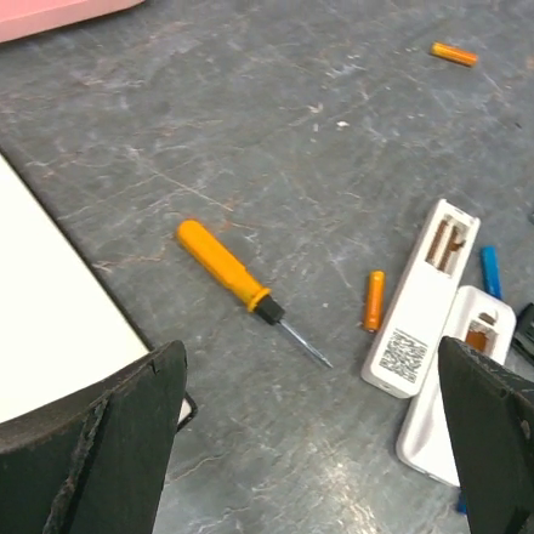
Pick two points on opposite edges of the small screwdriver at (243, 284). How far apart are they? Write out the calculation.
Real size ~ 12.9 cm
Edge pixels: (181, 223), (325, 365)
Size in the image = sqrt((325 - 181)**2 + (365 - 223)**2) = 202 px
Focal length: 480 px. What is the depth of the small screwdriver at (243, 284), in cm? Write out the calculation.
Depth = focal length * real size / size in the image = 480 * 12.9 / 202 = 30.7 cm
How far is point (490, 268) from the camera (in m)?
0.358
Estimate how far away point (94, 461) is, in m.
0.088
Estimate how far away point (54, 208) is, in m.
0.299
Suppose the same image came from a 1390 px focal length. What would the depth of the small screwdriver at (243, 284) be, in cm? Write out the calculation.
Depth = focal length * real size / size in the image = 1390 * 12.9 / 202 = 88.8 cm
